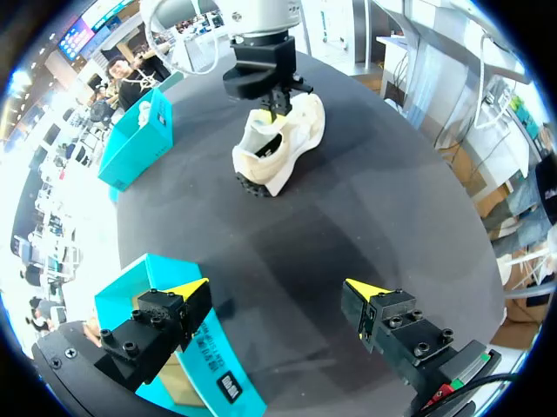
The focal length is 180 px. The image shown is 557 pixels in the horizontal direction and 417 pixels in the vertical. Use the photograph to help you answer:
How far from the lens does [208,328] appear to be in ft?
0.876

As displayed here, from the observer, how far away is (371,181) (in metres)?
0.339

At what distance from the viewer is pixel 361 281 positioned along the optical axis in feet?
0.932

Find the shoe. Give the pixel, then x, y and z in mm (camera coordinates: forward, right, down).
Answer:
(278, 148), at (320, 3, -117)

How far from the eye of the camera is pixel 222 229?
0.376 m

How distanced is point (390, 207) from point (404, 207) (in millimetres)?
33

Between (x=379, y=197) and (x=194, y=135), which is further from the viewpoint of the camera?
(x=194, y=135)

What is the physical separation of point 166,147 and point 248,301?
21.07 inches

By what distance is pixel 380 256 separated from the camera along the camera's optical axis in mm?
290

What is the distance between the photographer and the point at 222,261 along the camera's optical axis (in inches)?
13.86

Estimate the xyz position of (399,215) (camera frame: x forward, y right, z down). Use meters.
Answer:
(0.304, 0.241, 0.005)

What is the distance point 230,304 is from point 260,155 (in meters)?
0.299

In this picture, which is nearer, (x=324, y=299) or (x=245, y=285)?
(x=324, y=299)

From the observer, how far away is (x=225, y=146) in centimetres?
45.7

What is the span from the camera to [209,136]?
0.489m

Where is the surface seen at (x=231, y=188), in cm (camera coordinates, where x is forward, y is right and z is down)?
(40.5, -10.4, -5.4)

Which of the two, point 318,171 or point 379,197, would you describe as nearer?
point 379,197

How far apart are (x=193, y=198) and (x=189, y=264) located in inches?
6.59
